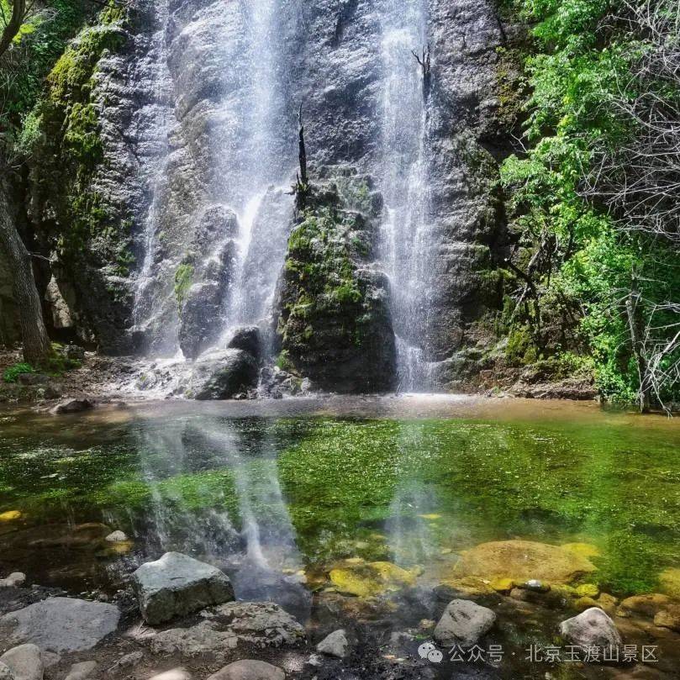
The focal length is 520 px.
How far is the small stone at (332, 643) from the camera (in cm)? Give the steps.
Opposite edges: (315, 646), (348, 646)
True span ~ 15.1 cm
Span in the image = 348 - 315 = 33 px
Distance = focal length * true span / span in the image = 520 * 15.1 / 33 = 237.9 cm
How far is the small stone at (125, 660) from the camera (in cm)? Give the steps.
Opposite edges: (107, 670), (143, 655)
True span ~ 17.2 cm
Span in the image = sqrt((143 - 107)**2 + (670 - 655)**2) = 39 px
Distance = focal length * true span / span in the image = 520 * 17.2 / 39 = 229.3 cm
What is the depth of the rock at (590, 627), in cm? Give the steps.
Opposite edges: (559, 628), (618, 630)
True span ~ 26.9 cm
Span in the image = sqrt((618 - 559)**2 + (630 - 628)**2) = 59 px
Distance = focal length * true span / span in the image = 520 * 26.9 / 59 = 237.1 cm
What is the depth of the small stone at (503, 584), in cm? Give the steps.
Opposite edges: (489, 584), (514, 584)
True span ~ 14.0 cm
Span in the image = 514 - 489 = 25 px
Distance = focal length * true span / span in the image = 520 * 14.0 / 25 = 291.2 cm
